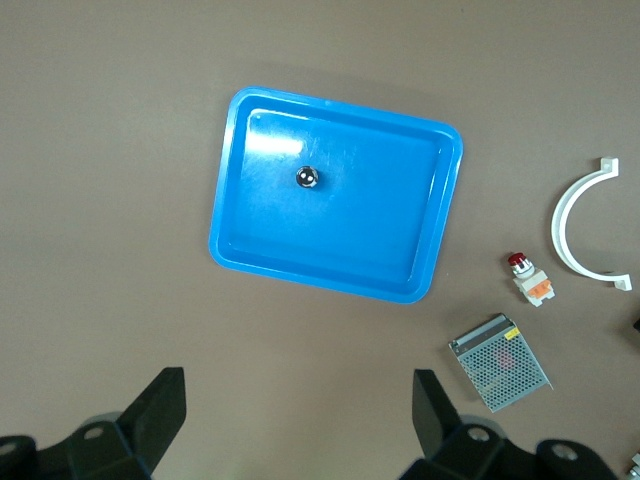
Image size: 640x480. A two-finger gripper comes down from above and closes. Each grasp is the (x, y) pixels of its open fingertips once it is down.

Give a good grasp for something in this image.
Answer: [[304, 194], [312, 160]]

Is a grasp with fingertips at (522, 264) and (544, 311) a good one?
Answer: No

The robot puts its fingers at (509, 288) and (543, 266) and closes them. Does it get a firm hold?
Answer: Yes

